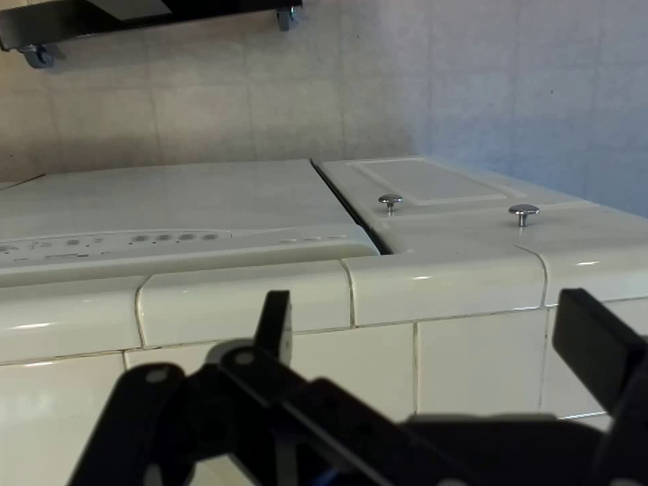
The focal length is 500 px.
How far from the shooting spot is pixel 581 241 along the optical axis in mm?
442

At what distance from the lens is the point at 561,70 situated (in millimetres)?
1335

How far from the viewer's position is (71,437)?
1.259ft

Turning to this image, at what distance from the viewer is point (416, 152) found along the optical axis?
52.69 inches

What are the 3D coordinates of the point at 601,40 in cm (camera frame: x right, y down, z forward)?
(74.7, -54.4, 132.5)

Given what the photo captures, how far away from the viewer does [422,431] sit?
9.4cm

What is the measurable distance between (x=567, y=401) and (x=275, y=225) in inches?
12.90

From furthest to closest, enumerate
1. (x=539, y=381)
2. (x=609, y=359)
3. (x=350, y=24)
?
(x=350, y=24)
(x=539, y=381)
(x=609, y=359)

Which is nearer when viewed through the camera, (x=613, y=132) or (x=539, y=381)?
(x=539, y=381)

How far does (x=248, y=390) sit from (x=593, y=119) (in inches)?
60.79

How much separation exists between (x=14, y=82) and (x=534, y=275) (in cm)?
124.6

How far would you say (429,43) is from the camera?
126.4 centimetres

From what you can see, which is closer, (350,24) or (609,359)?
(609,359)

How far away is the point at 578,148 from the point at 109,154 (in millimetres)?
1269

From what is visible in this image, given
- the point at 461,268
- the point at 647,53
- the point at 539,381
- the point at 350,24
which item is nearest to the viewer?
the point at 461,268

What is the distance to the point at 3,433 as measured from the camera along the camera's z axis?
1.234ft

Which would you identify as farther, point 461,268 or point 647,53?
point 647,53

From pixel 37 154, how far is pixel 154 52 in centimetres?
37.7

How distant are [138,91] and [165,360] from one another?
99.8 centimetres

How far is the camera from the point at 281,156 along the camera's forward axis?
4.223ft

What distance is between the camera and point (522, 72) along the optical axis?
1321 millimetres

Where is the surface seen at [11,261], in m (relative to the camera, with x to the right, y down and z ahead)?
(-0.278, 0.017, 0.447)

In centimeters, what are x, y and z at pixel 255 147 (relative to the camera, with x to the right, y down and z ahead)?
(-17.5, -24.4, 127.1)
